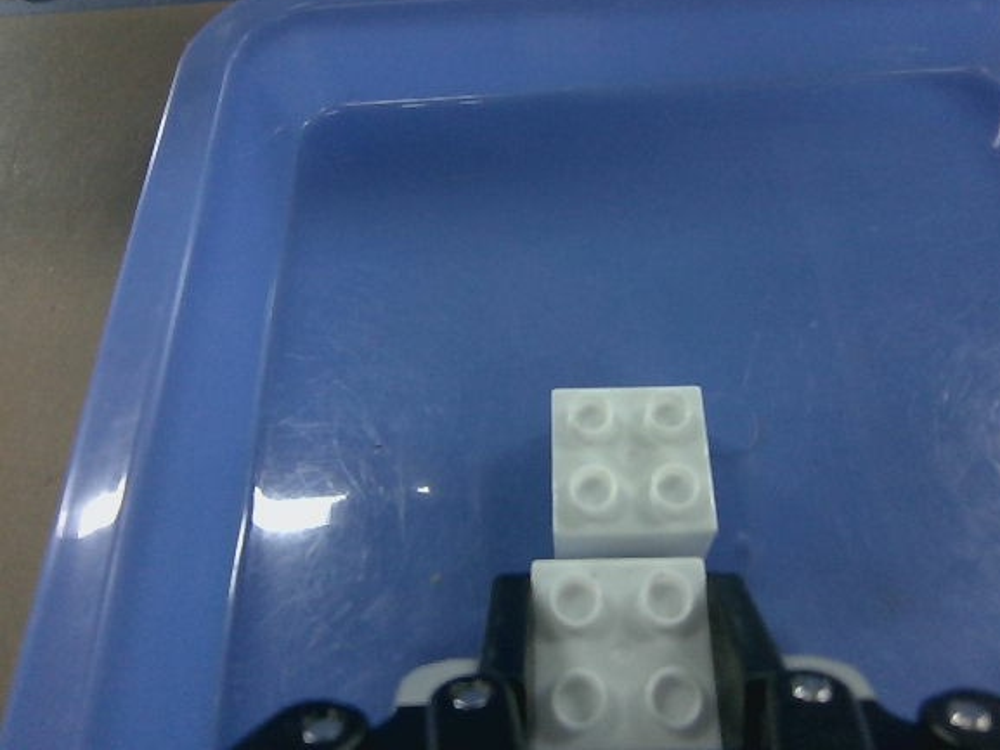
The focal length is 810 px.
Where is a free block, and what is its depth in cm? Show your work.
Pixel: (629, 463)
Endpoints: (551, 473), (711, 471)
Size in the image = sqrt((711 - 551)**2 + (473 - 471)**2) = 160 px
True size ~ 3.2 cm
Distance from the camera = focal length * true size / size in the image = 810 * 3.2 / 160 = 16.2 cm
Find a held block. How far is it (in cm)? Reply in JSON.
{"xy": [623, 653], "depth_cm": 13.8}
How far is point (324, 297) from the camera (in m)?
0.211
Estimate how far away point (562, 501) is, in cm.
15.9
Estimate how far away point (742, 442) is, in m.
0.187
